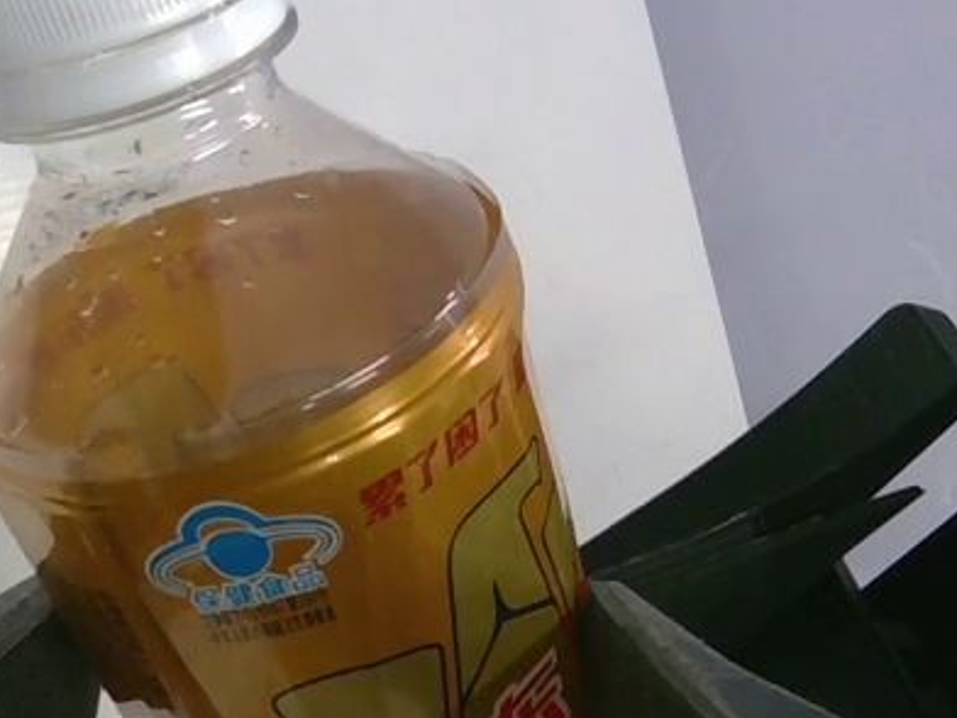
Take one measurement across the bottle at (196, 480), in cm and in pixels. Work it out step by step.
Actual size ≈ 5.9 cm
Opposite edges: (5, 520), (539, 411)
Apparent size = √((539 - 5)² + (520 - 411)²) = 545 px
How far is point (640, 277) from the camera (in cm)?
64.2
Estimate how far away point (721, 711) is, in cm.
9.2
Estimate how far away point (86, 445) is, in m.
0.10
